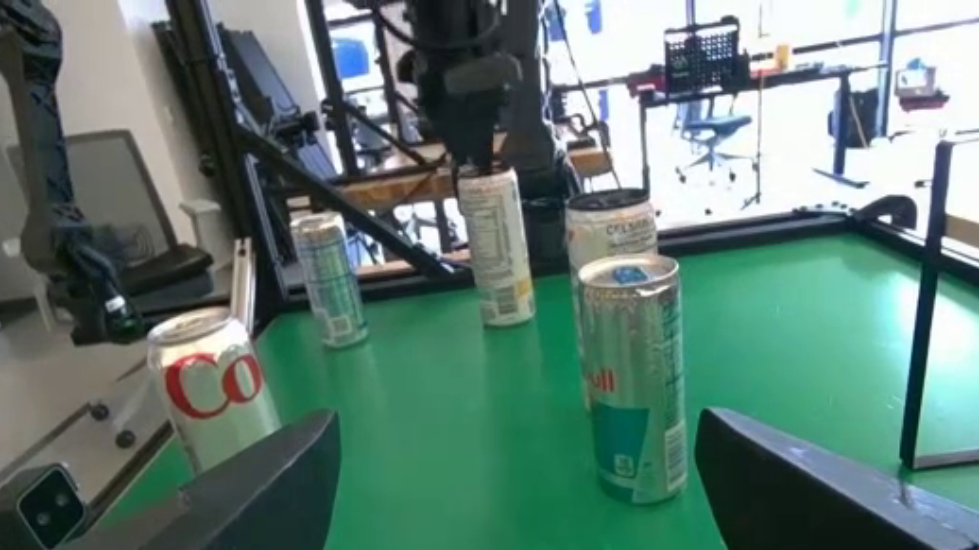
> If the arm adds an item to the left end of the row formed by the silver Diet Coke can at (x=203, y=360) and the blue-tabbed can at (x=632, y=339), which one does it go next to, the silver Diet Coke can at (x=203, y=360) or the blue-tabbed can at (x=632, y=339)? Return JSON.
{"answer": "the silver Diet Coke can"}
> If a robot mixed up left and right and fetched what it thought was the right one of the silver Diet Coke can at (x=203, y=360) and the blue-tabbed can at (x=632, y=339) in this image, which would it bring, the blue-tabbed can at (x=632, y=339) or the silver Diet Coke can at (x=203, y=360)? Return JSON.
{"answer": "the silver Diet Coke can"}
